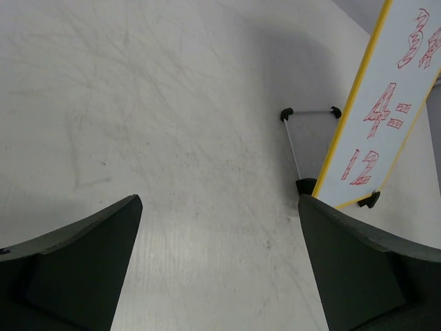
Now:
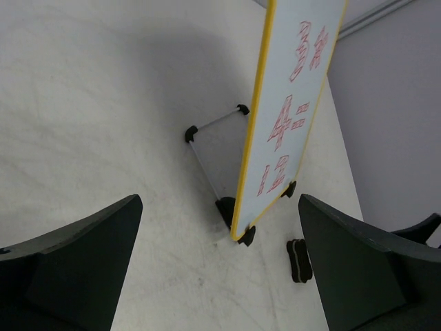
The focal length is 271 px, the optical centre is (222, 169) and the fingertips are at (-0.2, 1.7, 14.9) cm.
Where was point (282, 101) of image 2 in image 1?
[385, 85]
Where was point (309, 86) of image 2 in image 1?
[414, 86]
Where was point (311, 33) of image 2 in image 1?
[427, 26]
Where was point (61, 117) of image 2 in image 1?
[193, 64]
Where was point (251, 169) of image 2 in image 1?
[340, 146]
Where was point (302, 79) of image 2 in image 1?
[409, 73]
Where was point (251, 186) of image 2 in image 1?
[339, 162]
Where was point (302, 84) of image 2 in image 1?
[408, 79]
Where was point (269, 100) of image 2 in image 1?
[374, 75]
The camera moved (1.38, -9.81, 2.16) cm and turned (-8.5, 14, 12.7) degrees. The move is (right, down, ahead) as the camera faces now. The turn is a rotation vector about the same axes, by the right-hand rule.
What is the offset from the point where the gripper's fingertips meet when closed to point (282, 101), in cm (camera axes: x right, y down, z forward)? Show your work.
In image 1: (385, 85)
Lens distortion: small
Corrected for the turn = (385, 85) rotated by (8.5, -14, -12.7) degrees = (288, 23)
Disparity in y = 23 - 101 = -78 px
Pixels from centre = 23 - 169 = -146 px
Depth = (focal length * move down - pixels from centre * move ahead) / disparity = (271 * (-9.81) - (-146) * 2.16) / (-78) = (-2658.51 - (-315.36)) / (-78) = -2343.15 / (-78) = 30.0 cm
Right of the camera = (x - centre x) * depth / focal length = (282 - 222) * 30.0 / 271 = 6.6 cm
Down from the camera = (y - centre y) * depth / focal length = (101 - 169) * 30.0 / 271 = -7.5 cm
From the fingertips = (right, down, depth) - fingertips = (6.6, -7.5, 30.0) - (-0.2, 1.7, 14.9) = (6.8, -9.2, 15.1) cm
If I closed now, would that point be between the fingertips? no
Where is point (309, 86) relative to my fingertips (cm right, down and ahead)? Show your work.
In image 1: (414, 86)
Lens distortion: small
Corrected for the turn = (414, 86) rotated by (8.5, -14, -12.7) degrees = (312, 21)
Disparity in y = 21 - 86 = -65 px
Pixels from centre = 21 - 169 = -148 px
Depth = (focal length * move down - pixels from centre * move ahead) / disparity = (271 * (-9.81) - (-148) * 2.16) / (-65) = (-2658.51 - (-319.68)) / (-65) = -2338.83 / (-65) = 36.0 cm
Right of the camera ≈ 11.7 cm
Down from the camera ≈ -11.1 cm
From the fingertips = (right, down, depth) - fingertips = (11.7, -11.1, 36.0) - (-0.2, 1.7, 14.9) = (11.9, -12.8, 21.1) cm
If I closed now, would that point be between the fingertips? no
